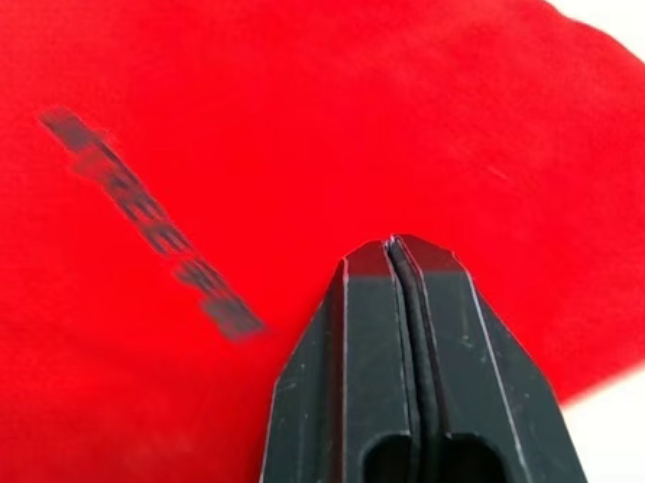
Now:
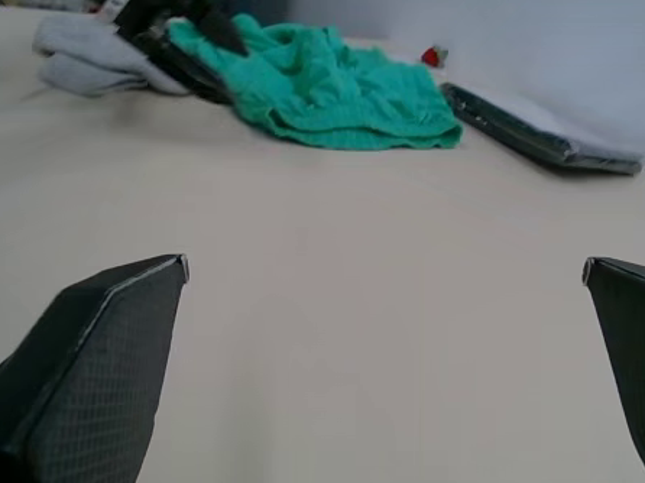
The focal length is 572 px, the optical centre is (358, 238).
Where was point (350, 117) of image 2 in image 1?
out of view
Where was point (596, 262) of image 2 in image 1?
on the gripper
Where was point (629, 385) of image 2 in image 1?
on the gripper
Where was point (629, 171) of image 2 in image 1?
out of view
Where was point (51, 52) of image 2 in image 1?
out of view
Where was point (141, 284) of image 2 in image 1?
on the gripper
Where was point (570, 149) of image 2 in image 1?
out of view
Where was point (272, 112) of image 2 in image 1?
out of view
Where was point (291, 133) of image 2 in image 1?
out of view
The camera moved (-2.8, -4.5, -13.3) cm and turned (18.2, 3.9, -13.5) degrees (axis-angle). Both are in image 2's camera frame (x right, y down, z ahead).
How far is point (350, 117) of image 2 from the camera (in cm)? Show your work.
Match in image 1: out of view, so can't triangulate
Depth by eye ≈ 54.5 cm
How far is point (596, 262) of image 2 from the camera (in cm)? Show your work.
Match in image 1: it moves with the camera, so can't triangulate
Depth by eye ≈ 10.0 cm
